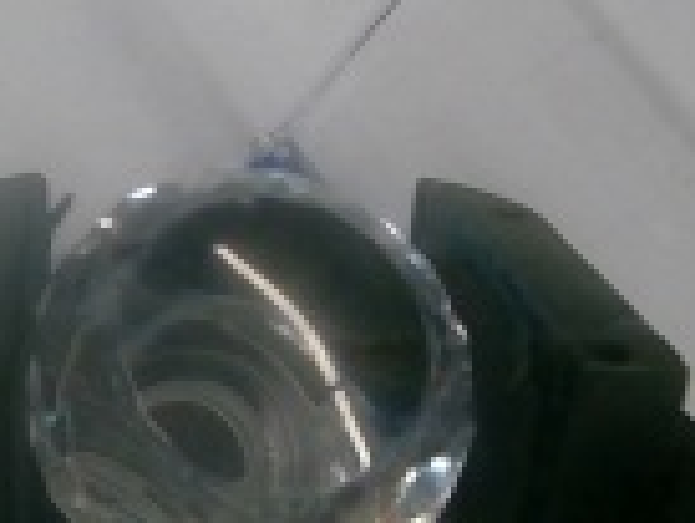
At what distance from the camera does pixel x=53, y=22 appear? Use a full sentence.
Looking through the camera, pixel x=53, y=22 is about 17.8 centimetres away.

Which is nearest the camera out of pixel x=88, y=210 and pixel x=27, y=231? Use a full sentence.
Pixel x=88, y=210 and pixel x=27, y=231 differ in depth, and the closer of them is pixel x=27, y=231.

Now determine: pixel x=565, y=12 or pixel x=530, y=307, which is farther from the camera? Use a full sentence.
Comparing how far pixel x=565, y=12 and pixel x=530, y=307 are from the camera, the farther is pixel x=565, y=12.

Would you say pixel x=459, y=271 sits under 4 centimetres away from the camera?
no

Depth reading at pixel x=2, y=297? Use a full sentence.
Seen from the camera, pixel x=2, y=297 lies at a depth of 8.2 centimetres.

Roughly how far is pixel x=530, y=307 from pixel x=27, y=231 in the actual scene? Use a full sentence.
The straight-line distance between pixel x=530, y=307 and pixel x=27, y=231 is 4.2 centimetres.

